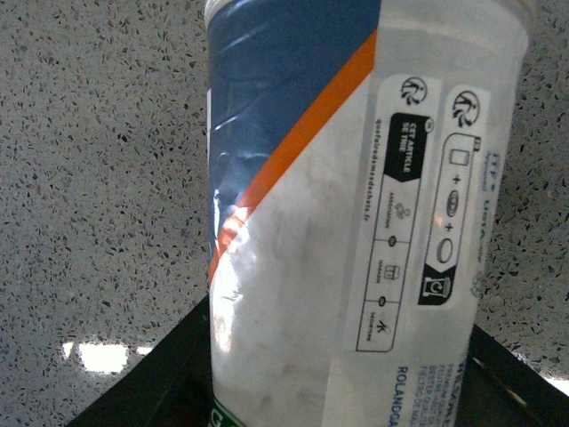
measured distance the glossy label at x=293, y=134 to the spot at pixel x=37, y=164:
0.15 metres
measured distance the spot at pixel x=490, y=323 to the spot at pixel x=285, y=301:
0.10 metres
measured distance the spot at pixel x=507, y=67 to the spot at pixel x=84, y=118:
0.15 metres
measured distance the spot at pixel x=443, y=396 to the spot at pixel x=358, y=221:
0.04 metres
